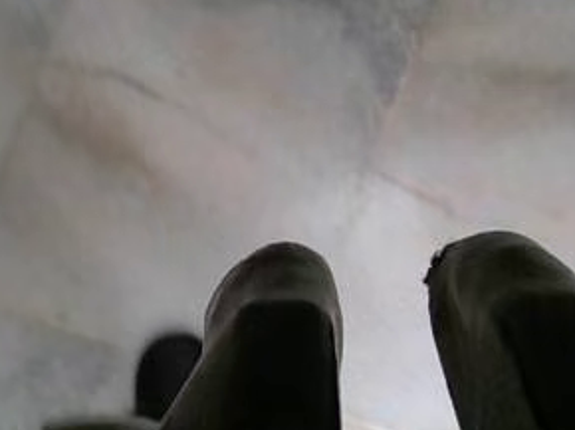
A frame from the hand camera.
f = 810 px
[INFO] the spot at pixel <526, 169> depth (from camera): 67 centimetres
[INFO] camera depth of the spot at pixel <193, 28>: 67 centimetres
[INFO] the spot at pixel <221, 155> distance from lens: 66 centimetres
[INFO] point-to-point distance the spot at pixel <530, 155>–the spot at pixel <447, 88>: 9 centimetres
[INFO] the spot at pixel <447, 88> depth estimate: 67 centimetres
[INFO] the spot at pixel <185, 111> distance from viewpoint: 66 centimetres
